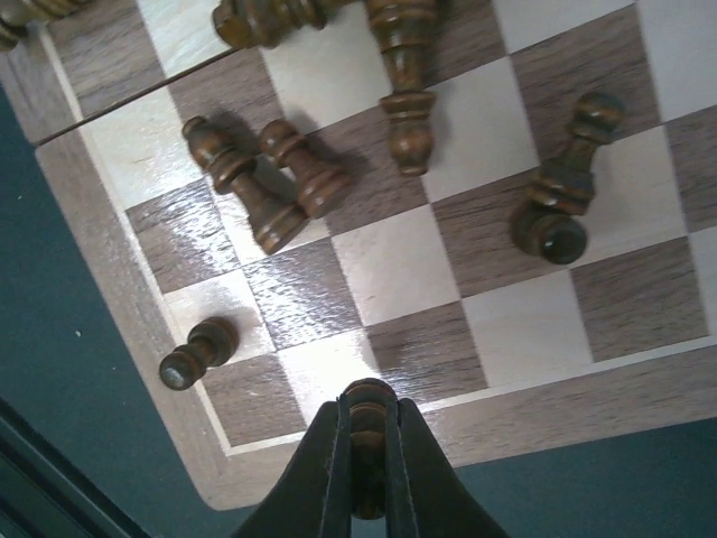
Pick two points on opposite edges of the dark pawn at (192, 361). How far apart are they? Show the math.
Physical size ≈ 2.8 cm
Edges: (168, 386), (230, 324)
Size in the image = √((230 - 168)² + (386 - 324)²) = 88 px
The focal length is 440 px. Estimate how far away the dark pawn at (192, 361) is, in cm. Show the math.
Distance from the camera = focal length × physical size / size in the image = 440 × 2.8 / 88 = 14.0 cm
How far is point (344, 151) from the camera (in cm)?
12.4
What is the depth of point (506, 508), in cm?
16.9
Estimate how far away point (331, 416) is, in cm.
8.0
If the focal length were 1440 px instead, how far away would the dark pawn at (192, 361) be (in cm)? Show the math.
Distance from the camera = focal length × physical size / size in the image = 1440 × 2.8 / 88 = 45.8 cm
